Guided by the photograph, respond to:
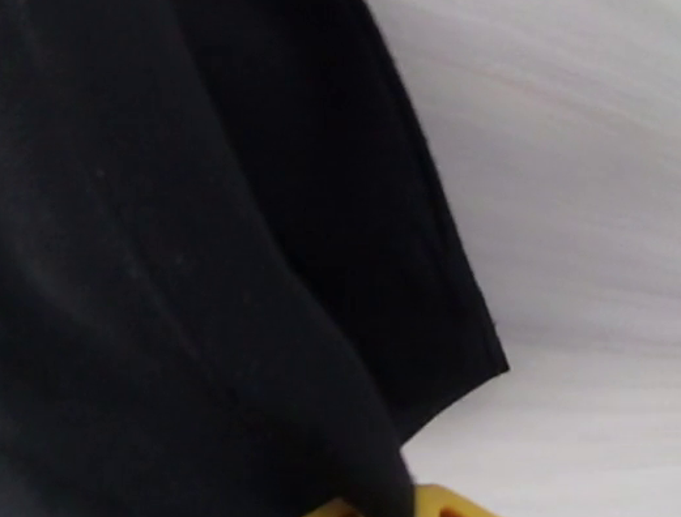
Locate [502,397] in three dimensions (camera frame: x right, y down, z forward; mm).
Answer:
(48, 42, 158)

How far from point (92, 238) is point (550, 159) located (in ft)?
0.43

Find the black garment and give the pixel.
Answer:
(85, 163)

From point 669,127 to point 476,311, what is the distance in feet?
0.32

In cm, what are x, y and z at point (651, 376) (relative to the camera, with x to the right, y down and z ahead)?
(10.7, 4.3, 16.7)

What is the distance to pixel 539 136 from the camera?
0.15m

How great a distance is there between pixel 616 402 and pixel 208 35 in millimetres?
171

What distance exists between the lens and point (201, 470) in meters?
0.14

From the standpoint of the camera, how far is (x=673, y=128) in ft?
0.53

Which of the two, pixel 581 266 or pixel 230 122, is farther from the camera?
pixel 581 266

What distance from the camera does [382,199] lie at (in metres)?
0.14

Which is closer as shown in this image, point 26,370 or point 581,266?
point 26,370

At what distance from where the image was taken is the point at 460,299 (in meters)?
0.15

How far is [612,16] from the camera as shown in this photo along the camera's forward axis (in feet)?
0.51

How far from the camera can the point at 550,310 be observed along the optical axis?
158 millimetres

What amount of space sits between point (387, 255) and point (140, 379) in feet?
0.24

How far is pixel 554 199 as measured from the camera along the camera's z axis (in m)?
0.15
